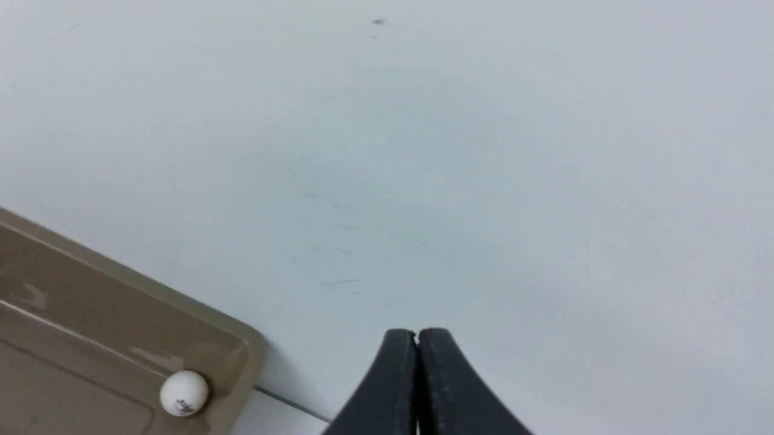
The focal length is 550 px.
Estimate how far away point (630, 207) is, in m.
0.27
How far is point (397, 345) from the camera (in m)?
0.11
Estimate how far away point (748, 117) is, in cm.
22.7
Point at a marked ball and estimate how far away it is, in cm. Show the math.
Position in the image: (184, 393)
Edge pixels: (168, 377), (199, 408)
Size in the image = √((199 − 168)² + (408 − 377)²) = 44 px
True size ≈ 4.0 cm
Distance = focal length × true size / size in the image = 550 × 4.0 / 44 = 50.0 cm
